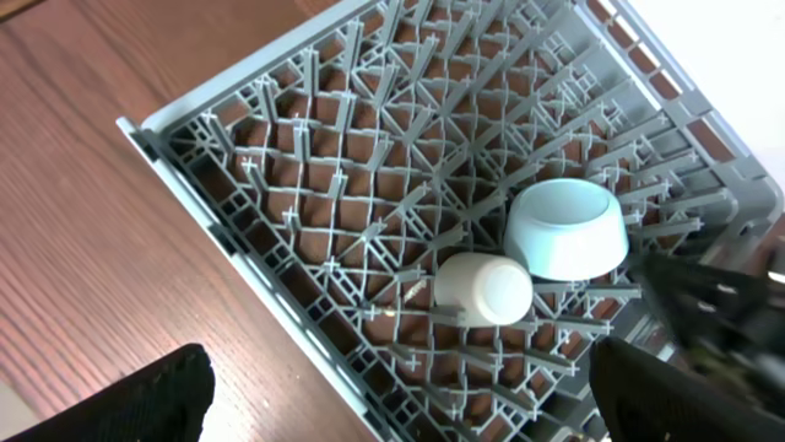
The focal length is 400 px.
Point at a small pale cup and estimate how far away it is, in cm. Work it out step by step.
Position in the image: (485, 289)
Edge pixels: (483, 253), (483, 327)
Size in pixels = 327 − 253 = 74 px
Actual size ≈ 6.6 cm
Distance = focal length × actual size / size in pixels = 400 × 6.6 / 74 = 35.7 cm
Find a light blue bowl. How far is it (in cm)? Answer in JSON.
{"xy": [564, 227], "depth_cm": 34.9}
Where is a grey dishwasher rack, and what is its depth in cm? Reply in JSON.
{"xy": [308, 184], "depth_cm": 42.5}
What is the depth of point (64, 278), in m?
0.372
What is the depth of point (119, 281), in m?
0.380
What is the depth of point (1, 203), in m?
0.372
